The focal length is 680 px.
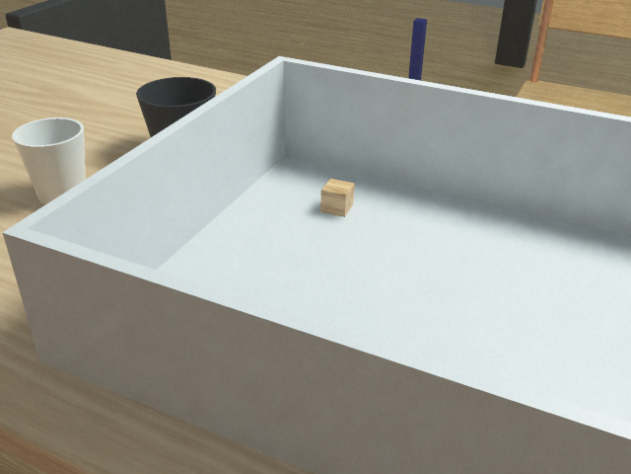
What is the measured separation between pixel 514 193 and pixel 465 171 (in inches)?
2.15

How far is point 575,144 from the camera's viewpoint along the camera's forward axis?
660 mm

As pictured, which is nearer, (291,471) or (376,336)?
(291,471)

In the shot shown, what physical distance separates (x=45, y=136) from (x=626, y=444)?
63.2 centimetres

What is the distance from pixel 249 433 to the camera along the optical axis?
457mm

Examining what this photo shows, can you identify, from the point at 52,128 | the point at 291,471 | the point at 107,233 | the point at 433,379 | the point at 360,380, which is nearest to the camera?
the point at 433,379

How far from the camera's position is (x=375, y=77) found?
71.6 cm

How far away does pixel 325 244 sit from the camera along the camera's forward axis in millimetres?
664

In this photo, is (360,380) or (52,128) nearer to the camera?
(360,380)

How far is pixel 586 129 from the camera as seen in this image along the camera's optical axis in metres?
0.648

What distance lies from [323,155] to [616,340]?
379 millimetres

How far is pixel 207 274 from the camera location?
62.3cm

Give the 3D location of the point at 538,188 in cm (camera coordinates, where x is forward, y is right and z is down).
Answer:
(69.8, 22.8, -5.0)

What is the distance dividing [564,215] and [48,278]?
0.499m

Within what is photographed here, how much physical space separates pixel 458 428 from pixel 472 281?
0.863ft

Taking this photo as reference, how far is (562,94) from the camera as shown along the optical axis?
2269 millimetres

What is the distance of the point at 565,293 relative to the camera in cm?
60.4

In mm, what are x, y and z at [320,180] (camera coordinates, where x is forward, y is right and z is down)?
(770, 6, -64)

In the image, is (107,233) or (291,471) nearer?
(291,471)

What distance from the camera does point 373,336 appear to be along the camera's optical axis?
555mm

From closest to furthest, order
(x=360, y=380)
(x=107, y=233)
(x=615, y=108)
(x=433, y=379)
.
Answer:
(x=433, y=379) < (x=360, y=380) < (x=107, y=233) < (x=615, y=108)

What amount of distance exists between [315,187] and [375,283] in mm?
182

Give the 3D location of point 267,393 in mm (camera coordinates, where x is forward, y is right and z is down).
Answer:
(427, -30, 97)
